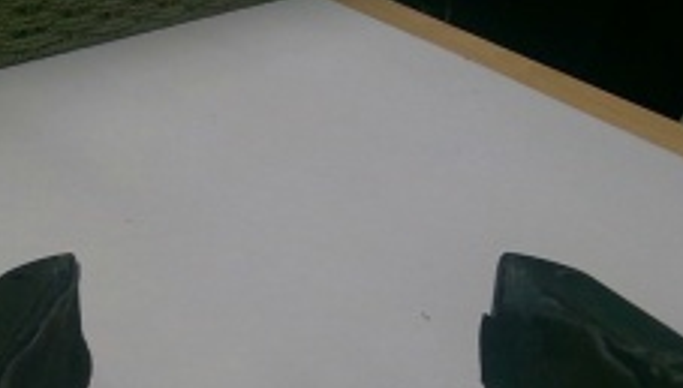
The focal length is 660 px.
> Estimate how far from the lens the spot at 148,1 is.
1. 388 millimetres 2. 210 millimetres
1
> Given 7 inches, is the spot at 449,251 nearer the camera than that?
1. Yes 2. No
2
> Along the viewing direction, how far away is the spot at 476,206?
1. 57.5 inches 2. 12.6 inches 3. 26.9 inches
2
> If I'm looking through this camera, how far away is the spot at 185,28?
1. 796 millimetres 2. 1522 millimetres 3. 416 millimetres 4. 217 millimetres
3
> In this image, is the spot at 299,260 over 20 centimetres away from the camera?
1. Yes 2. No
1
